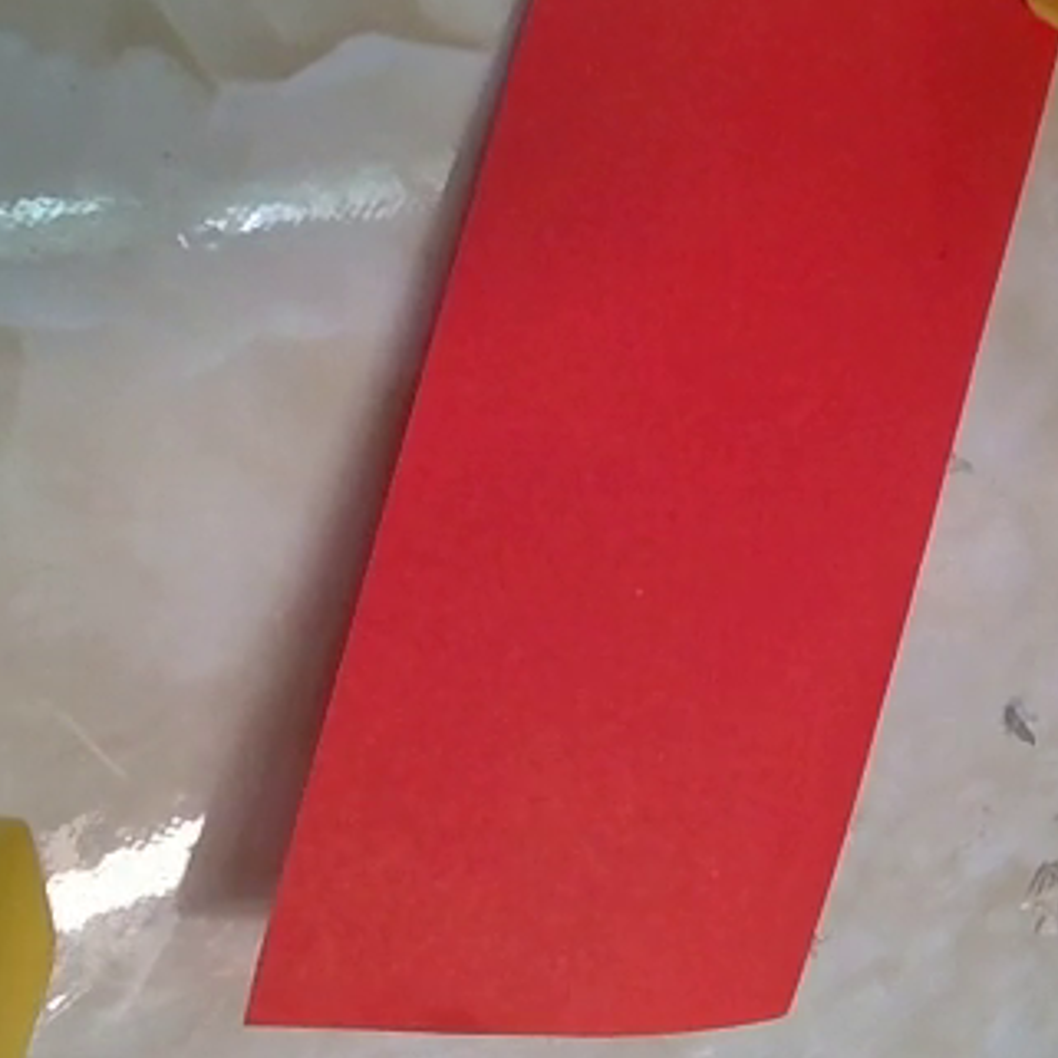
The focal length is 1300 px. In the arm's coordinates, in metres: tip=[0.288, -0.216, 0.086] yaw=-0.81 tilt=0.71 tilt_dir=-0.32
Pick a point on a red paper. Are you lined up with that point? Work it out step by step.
Red paper: pixel (674, 453)
Spot straight below the gripper: (229, 638)
Offset right in the image ≈ 0.064 m
Offset up in the image ≈ 0.016 m
Image right, in the arm's axes = (cos(yaw), sin(yaw)) = (cos(-0.81), sin(-0.81)) = (0.689, -0.724)
Image up, in the arm's axes = (-sin(yaw), cos(yaw)) = (0.724, 0.689)
Move = offset right × image right + offset up × image up = 0.064 × (0.689, -0.724) + 0.016 × (0.724, 0.689) = (0.056, -0.035) m
New position = tip + move = (0.288, -0.216) + (0.056, -0.035) = (0.344, -0.251) m
Length of the move = √(0.056² + (-0.035)²) = 0.066 m
Lined up (within 0.02 m)? 0.066 ≥ 0.02, so no
